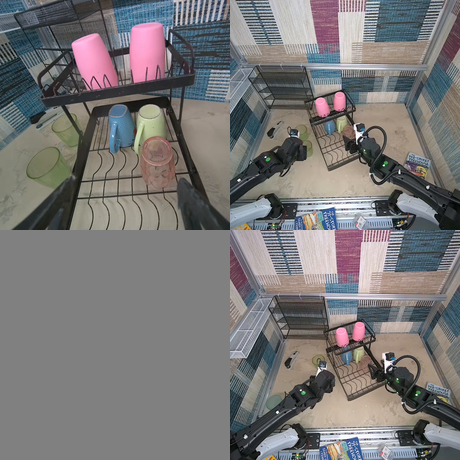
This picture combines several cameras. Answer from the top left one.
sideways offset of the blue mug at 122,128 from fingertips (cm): left 1
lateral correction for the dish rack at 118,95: left
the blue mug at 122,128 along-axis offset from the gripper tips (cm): 25
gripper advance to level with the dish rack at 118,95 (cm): 14
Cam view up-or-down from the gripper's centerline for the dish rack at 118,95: up
